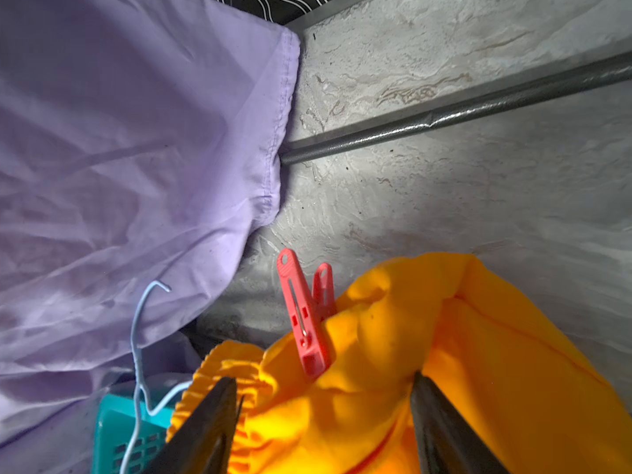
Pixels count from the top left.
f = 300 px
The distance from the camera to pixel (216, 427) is 0.07 metres.
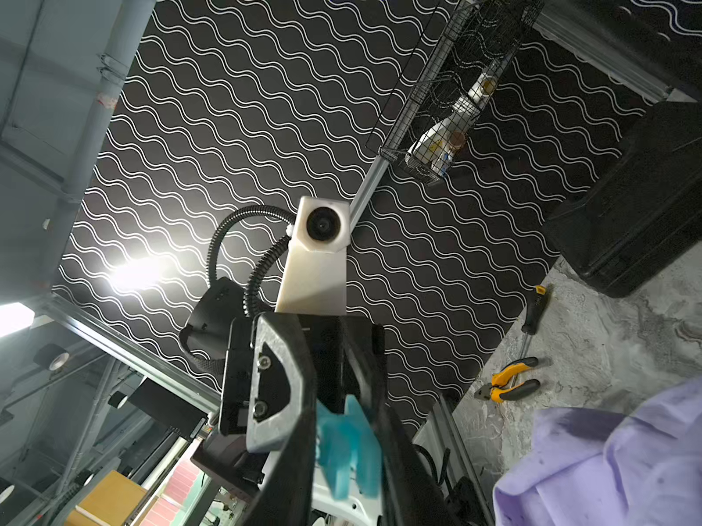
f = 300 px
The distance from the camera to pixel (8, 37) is 1.81 metres.
